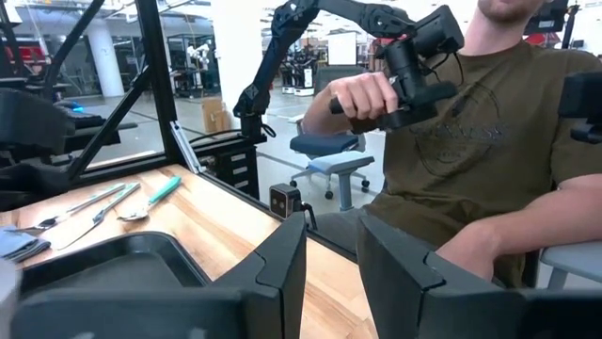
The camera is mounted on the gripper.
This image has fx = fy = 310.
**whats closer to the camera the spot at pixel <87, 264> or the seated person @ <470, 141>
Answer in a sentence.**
Looking at the spot at pixel <87, 264> and the seated person @ <470, 141>, what sits nearer the lens is the spot at pixel <87, 264>.

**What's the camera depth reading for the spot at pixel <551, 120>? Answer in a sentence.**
The spot at pixel <551, 120> sits 44.5 centimeters from the camera.

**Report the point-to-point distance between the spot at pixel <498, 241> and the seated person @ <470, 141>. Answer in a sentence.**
From the spot at pixel <498, 241> to the seated person @ <470, 141> it is 19.8 centimeters.

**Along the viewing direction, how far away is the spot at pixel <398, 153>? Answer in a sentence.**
The camera sees the spot at pixel <398, 153> at a depth of 60.5 centimeters.

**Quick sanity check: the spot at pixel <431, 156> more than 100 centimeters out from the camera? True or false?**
false

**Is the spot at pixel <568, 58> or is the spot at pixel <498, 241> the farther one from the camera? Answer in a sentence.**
Of the spot at pixel <568, 58> and the spot at pixel <498, 241>, the more distant from the viewpoint is the spot at pixel <568, 58>.

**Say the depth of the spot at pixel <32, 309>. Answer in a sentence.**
The z-distance from the camera to the spot at pixel <32, 309> is 3.6 centimeters.

